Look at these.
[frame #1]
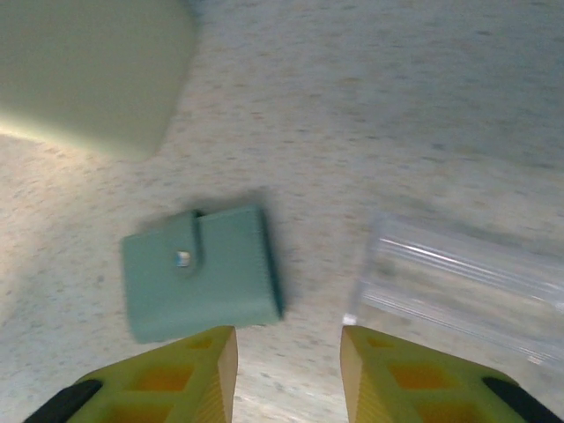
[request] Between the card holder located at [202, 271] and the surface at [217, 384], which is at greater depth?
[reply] the card holder located at [202, 271]
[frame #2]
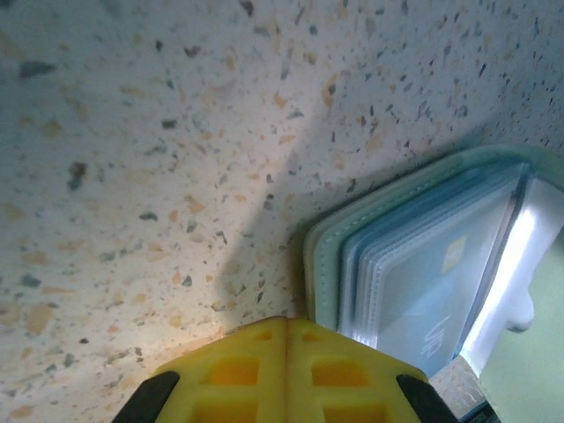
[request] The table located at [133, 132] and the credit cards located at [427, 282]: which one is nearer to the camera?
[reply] the table
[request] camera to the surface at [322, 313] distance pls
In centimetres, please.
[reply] about 8.7 centimeters
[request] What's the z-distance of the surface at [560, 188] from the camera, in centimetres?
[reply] about 9.4 centimeters
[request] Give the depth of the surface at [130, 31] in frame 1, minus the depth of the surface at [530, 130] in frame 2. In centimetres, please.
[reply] 5.9 centimeters
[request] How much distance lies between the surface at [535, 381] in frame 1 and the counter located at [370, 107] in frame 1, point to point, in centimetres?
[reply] about 18.1 centimeters
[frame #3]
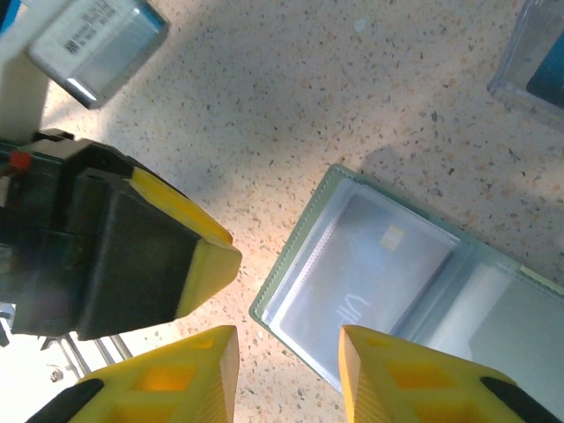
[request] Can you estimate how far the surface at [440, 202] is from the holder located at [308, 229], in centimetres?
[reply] about 6.9 centimeters
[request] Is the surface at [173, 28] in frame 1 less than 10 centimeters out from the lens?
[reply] no
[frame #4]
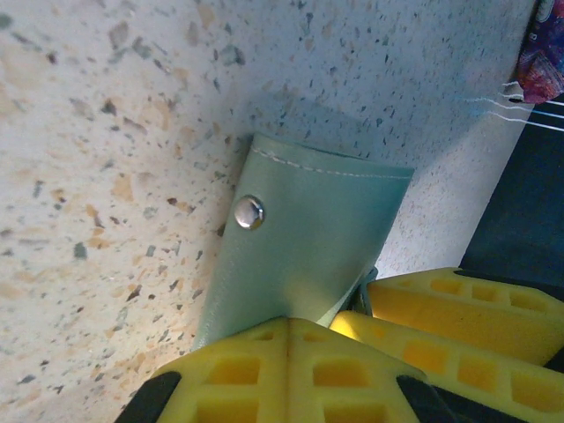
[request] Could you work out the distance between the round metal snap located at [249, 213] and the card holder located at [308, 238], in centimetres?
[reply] about 1.9 centimeters
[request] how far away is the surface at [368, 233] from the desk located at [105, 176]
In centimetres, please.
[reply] about 8.0 centimeters
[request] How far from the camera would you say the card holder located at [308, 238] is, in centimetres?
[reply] about 8.1 centimeters
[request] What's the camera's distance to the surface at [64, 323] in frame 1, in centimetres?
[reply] about 27.2 centimeters
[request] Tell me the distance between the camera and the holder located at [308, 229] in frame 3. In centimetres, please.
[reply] about 19.2 centimeters
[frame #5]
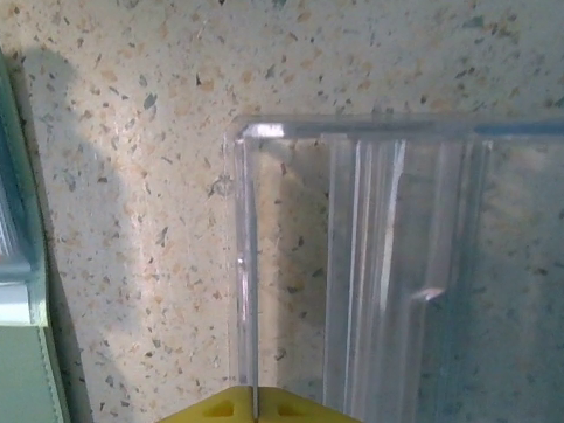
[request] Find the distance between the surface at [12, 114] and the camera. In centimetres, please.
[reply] about 14.0 centimeters
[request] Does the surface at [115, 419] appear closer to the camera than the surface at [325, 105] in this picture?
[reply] no
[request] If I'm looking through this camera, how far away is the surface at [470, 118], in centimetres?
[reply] about 11.5 centimeters
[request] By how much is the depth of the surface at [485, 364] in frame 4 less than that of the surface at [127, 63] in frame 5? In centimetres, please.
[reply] 4.9 centimeters
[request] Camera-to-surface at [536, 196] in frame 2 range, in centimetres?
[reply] about 10.0 centimeters
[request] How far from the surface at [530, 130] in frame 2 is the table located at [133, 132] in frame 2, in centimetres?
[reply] about 14.7 centimeters
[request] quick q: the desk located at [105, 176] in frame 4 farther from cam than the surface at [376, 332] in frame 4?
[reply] no
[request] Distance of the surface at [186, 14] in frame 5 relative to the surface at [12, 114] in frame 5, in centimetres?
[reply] about 6.4 centimeters
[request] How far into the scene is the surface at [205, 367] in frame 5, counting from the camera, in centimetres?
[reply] about 14.5 centimeters
